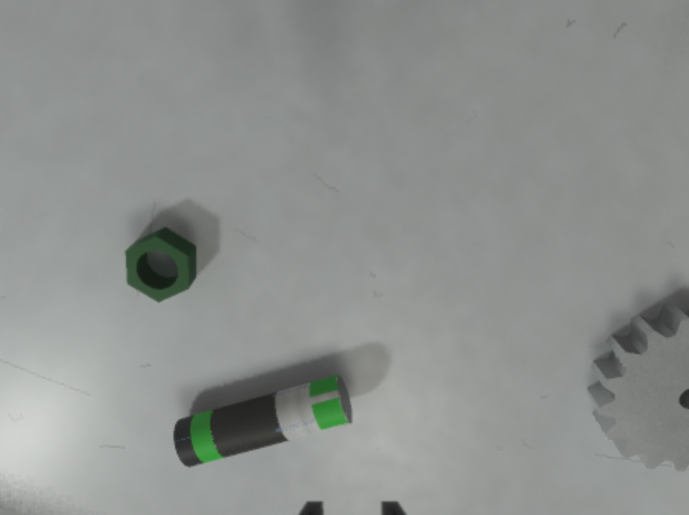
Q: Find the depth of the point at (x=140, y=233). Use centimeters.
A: 16.3cm
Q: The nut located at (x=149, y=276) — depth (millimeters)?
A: 163mm
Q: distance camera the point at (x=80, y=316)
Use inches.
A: 6.8in
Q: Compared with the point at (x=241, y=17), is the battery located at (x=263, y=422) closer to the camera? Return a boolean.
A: false
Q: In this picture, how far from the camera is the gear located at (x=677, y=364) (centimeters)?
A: 16.2cm
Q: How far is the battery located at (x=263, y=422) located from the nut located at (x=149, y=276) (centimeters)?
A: 5.1cm
